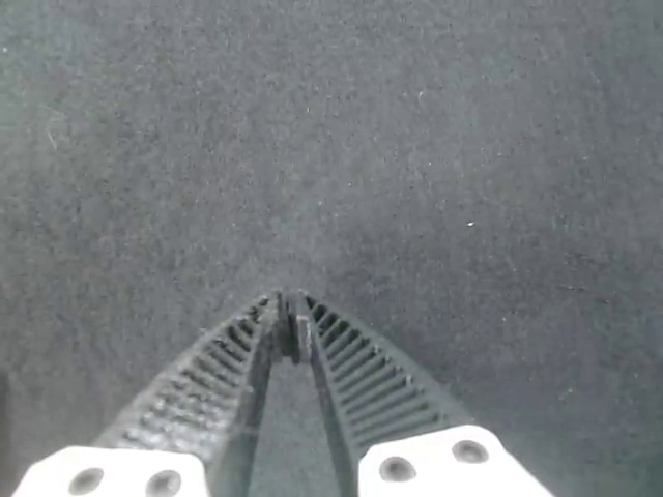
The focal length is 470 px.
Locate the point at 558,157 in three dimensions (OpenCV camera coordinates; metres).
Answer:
(0.077, -0.028, 0.156)

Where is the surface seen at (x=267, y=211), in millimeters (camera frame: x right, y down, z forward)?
(-20, -10, 160)

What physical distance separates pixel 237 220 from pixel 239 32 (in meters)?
0.067

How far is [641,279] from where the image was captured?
15.0 cm

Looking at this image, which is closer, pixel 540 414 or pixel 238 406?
pixel 238 406

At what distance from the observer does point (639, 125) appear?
0.508 ft

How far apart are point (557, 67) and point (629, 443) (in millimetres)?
123

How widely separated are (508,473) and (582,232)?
0.104 m

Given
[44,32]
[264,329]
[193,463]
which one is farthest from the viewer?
[44,32]

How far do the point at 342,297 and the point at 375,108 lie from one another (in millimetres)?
66

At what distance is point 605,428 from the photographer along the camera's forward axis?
0.146 meters

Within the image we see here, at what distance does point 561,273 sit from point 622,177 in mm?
37

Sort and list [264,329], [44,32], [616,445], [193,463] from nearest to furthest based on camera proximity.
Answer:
1. [193,463]
2. [264,329]
3. [616,445]
4. [44,32]

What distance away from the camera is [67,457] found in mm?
75

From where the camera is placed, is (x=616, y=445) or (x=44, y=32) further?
(x=44, y=32)

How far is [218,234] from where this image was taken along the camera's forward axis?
16.0 centimetres

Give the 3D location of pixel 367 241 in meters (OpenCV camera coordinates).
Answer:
(0.014, 0.000, 0.157)

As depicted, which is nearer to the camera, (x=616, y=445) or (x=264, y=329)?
(x=264, y=329)

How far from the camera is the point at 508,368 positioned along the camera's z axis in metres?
0.149

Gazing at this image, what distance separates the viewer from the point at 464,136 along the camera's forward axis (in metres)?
0.158

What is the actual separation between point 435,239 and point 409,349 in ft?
0.121

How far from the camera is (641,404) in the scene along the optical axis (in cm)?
14.6

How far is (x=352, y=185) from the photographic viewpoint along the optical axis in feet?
0.522
